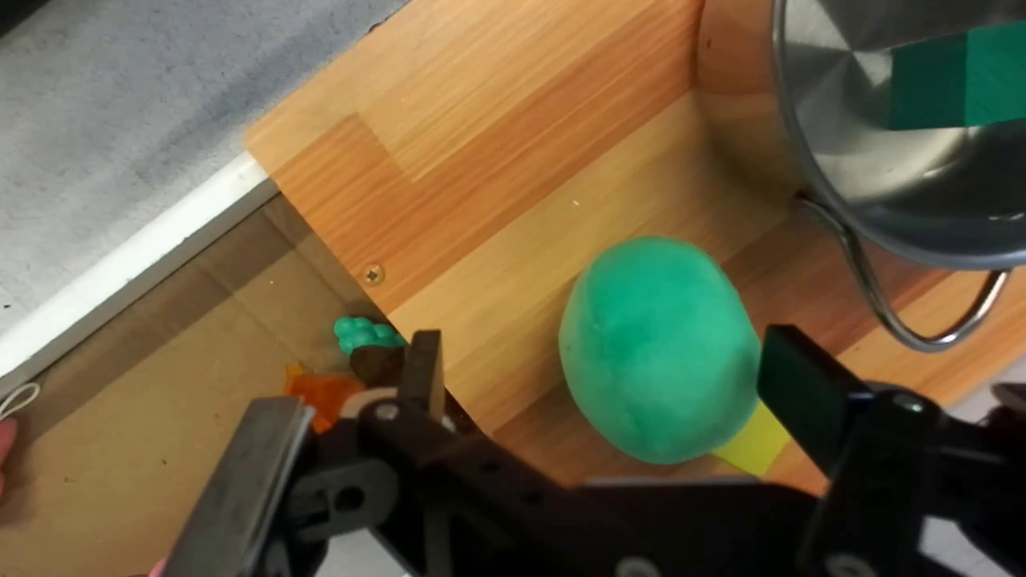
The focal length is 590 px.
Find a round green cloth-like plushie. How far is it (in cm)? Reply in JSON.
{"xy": [657, 333], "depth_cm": 15.9}
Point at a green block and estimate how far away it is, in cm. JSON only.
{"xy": [959, 70], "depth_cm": 17.0}
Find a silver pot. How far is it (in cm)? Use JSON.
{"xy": [917, 189], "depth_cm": 19.6}
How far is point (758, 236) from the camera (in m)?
0.212
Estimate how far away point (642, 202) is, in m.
0.206
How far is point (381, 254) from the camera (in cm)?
20.1
